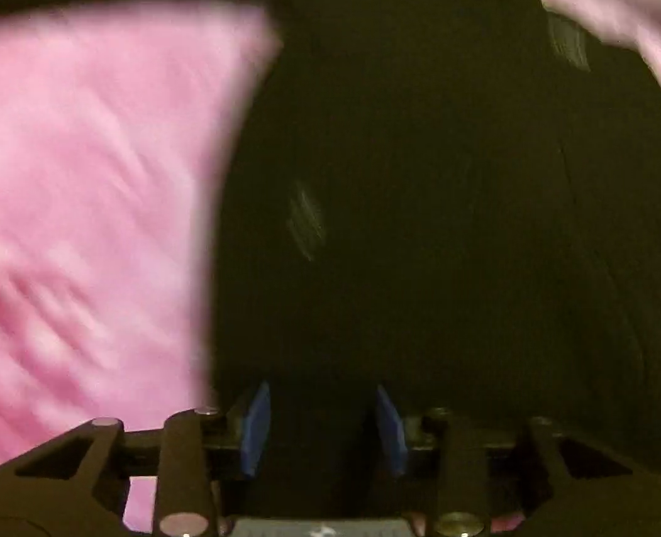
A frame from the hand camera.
Which is nearest the camera out of the surface at (426, 62) and the black zip-up garment located at (456, 190)? Tell me briefly.
=> The nearer one is the black zip-up garment located at (456, 190).
Is the pink rose-patterned blanket located at (48, 190) further back in the scene than the surface at (304, 62)? Yes or no?
=> No
I need to know which is nearer the camera, the surface at (278, 221) or the surface at (5, 439). Tell me briefly.
=> The surface at (5, 439), I think.
which is deeper the surface at (128, 356) or the surface at (97, 35)
Tell me briefly.
=> The surface at (97, 35), it's more distant.
What's the range from the camera to the surface at (492, 249)? Tell me briefly.
=> The depth is 236 mm.
